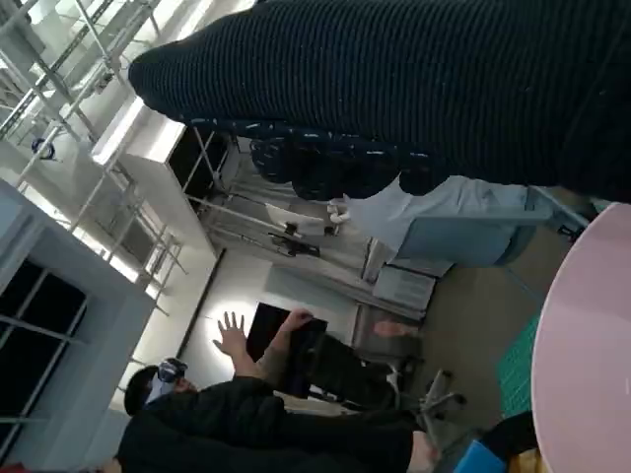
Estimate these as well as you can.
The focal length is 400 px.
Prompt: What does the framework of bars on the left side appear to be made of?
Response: It appears to be made of metal.

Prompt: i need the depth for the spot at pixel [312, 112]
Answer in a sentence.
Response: In this image, the depth of the spot at pixel [312, 112] is roughly 9 centimeters.

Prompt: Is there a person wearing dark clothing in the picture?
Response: Yes, there is.

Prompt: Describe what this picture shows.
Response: A tilted view of an indoor workspace shows a dark ribbed object across the top, a person in black with a device over their eyes and a hand raised, metal framing on the left, and a pink rounded object at the right edge.

